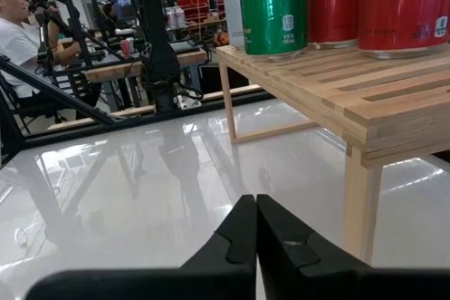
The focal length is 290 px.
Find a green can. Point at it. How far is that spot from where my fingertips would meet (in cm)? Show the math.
Where the fingertips would meet: at (257, 212), depth ≈ 10.9 cm
Green can: at (274, 17), depth ≈ 27.2 cm
Forward = object depth − fingertip depth = 27.2 − 10.9 = 16.3 cm
Right of the fingertips ≈ 3.2 cm
Down from the fingertips ≈ -15.4 cm
Distance = √(forward² + right² + down²) = √(16.3² + 3.2² + (-15.4)²) = 22.7 cm
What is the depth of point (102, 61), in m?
2.18
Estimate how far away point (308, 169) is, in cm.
43.6
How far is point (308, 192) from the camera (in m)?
0.38
